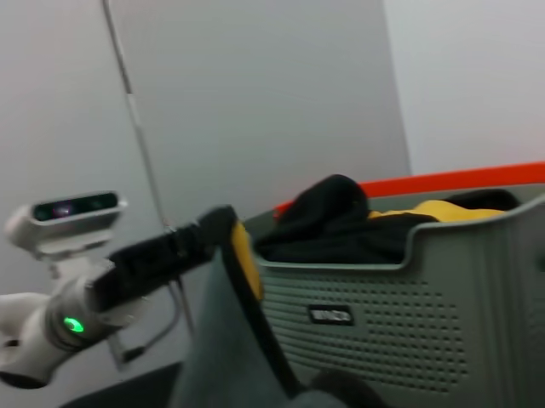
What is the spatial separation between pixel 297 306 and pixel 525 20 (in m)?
0.445

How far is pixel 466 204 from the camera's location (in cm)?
60.2

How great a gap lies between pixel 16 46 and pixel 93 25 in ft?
0.313

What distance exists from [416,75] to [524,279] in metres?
0.476

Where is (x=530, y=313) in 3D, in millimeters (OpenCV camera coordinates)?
(208, 90, 431)

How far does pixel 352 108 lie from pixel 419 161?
0.485 ft

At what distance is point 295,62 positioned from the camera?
77.6 cm

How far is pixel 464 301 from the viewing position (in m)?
0.425

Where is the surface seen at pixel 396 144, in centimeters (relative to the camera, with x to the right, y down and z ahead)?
(19.6, -10.2, 85.7)

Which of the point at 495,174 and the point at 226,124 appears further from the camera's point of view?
the point at 226,124

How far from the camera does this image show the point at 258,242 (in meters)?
0.587

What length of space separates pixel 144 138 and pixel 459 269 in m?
0.456

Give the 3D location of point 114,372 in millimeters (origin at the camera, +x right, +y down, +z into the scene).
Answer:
(-225, 231, 717)

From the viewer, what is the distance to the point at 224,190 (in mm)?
747

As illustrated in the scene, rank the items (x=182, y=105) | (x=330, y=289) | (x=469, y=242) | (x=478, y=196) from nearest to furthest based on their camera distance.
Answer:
(x=469, y=242) → (x=330, y=289) → (x=478, y=196) → (x=182, y=105)

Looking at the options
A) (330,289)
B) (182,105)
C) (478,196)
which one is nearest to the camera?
(330,289)

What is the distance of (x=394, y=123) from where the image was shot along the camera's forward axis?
853 mm

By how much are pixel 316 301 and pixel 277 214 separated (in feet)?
0.623

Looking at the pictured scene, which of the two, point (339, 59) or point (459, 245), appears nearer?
point (459, 245)

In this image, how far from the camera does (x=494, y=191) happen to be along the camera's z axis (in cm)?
59.9

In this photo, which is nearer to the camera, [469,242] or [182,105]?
[469,242]

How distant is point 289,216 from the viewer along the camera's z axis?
0.598 m

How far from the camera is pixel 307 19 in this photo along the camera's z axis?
0.778m
